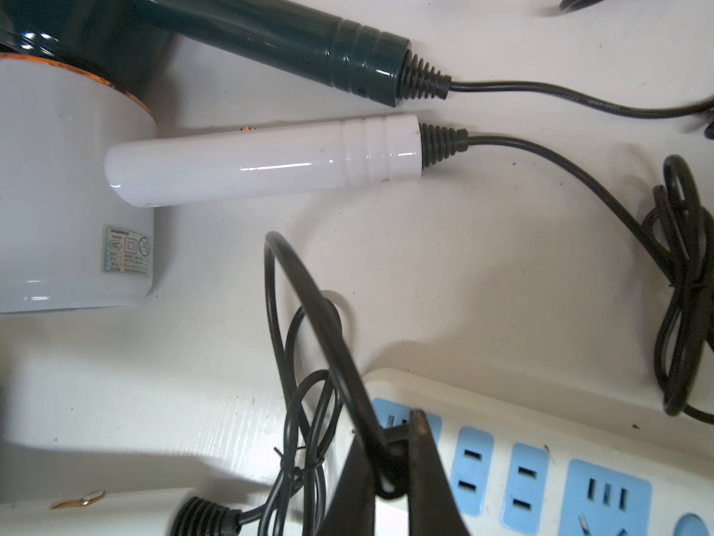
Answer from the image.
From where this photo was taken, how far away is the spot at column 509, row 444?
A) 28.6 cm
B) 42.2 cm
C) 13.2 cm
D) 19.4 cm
C) 13.2 cm
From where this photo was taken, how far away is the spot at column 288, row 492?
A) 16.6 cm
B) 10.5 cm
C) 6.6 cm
A) 16.6 cm
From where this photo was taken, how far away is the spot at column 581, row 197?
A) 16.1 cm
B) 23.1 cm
A) 16.1 cm
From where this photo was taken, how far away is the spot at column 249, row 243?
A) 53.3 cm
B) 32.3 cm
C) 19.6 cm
C) 19.6 cm
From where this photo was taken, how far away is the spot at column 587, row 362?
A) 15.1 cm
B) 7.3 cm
A) 15.1 cm
